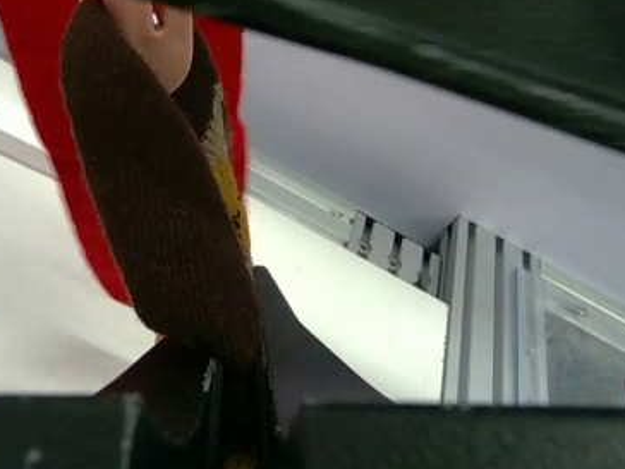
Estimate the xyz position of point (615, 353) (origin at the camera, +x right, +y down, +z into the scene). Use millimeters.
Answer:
(266, 104, 623)

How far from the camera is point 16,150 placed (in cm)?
43.1

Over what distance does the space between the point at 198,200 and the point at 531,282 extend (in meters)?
0.570

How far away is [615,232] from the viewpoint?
622mm

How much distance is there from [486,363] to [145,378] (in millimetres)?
480

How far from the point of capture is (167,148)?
0.091 m

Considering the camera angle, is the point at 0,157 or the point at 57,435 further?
the point at 0,157

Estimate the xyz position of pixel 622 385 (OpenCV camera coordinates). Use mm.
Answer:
(260, 127, 598)

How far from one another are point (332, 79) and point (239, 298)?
48.7 cm

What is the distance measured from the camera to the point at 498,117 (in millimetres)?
565

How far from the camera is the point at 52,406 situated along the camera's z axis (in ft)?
0.110

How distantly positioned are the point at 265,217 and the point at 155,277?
0.426 m

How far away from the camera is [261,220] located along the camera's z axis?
20.24 inches

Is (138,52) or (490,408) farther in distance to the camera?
(138,52)

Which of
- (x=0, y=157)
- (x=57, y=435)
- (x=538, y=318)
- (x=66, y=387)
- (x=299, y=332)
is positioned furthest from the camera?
(x=538, y=318)

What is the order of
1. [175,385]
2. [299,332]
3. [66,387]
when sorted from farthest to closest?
[66,387], [299,332], [175,385]

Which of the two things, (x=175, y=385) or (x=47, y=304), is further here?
(x=47, y=304)

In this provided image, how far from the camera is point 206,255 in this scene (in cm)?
9.3

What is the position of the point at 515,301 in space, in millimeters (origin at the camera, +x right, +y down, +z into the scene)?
(172, 56, 594)

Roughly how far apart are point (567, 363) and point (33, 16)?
0.518 meters

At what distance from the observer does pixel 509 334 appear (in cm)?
56.4

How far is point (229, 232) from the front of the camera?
9.4cm

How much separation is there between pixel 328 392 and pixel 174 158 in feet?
0.121
